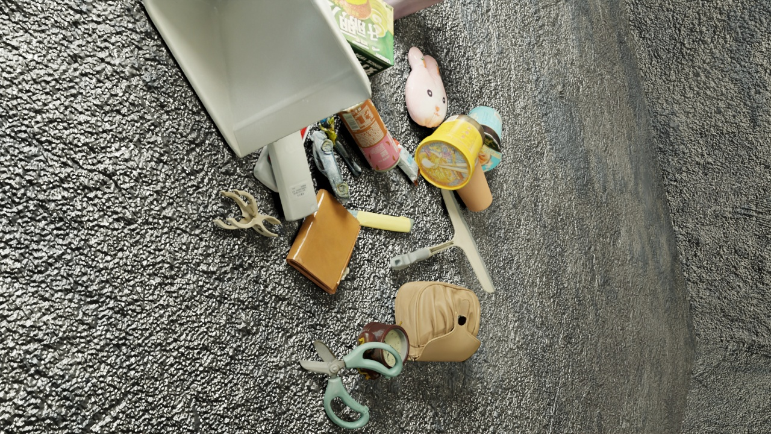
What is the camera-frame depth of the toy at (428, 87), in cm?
109.1
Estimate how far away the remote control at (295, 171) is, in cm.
79.3
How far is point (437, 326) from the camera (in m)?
0.976
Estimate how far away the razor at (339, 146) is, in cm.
90.5
